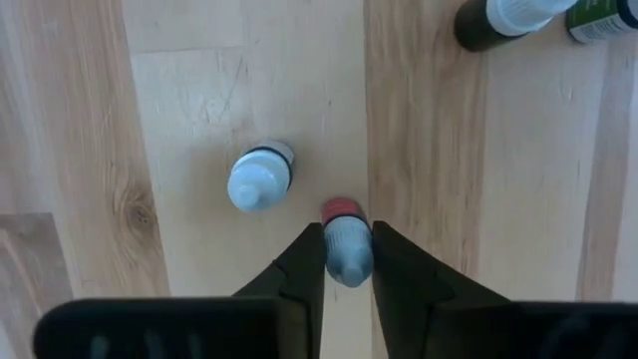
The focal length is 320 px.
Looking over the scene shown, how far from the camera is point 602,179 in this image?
0.13 metres

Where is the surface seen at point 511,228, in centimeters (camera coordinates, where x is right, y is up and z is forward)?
(7.9, -1.9, 13.3)

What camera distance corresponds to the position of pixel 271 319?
34 mm

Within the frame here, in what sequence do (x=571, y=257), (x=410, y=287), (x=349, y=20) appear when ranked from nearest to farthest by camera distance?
1. (x=410, y=287)
2. (x=349, y=20)
3. (x=571, y=257)

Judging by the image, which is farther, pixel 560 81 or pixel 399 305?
pixel 560 81

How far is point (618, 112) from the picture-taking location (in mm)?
122

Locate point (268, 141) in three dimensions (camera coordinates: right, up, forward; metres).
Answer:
(-0.020, 0.016, 0.124)

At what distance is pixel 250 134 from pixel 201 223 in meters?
0.04

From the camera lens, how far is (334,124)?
0.12 metres

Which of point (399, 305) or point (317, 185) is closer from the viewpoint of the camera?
point (399, 305)

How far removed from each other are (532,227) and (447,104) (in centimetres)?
6.4

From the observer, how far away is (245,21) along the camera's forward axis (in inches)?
4.55

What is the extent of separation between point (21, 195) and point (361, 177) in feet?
0.45

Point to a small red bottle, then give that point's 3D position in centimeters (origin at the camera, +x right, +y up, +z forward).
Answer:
(345, 247), at (0.7, -1.8, 8.9)

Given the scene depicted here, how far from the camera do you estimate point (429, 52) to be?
0.12m

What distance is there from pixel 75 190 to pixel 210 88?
0.07 meters

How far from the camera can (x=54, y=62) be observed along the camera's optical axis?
119 mm

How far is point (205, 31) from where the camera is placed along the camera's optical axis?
11.6cm
